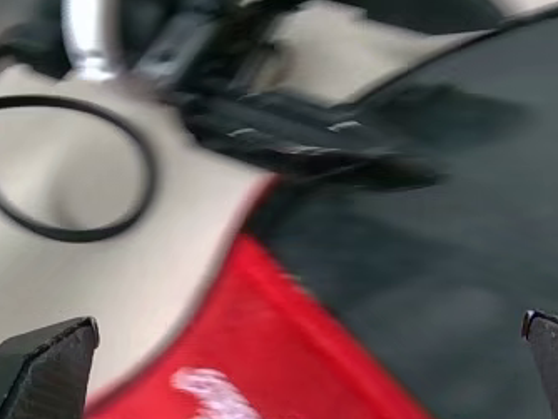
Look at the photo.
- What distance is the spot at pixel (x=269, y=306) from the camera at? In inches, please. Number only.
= 8.5
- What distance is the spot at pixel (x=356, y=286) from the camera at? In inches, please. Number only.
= 8.4
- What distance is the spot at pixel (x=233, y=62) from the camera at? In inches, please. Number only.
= 8.7
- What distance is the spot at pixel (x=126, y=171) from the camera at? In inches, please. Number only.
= 11.5
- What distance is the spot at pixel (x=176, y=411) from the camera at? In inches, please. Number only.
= 8.0
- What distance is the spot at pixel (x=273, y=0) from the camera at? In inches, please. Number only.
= 9.3
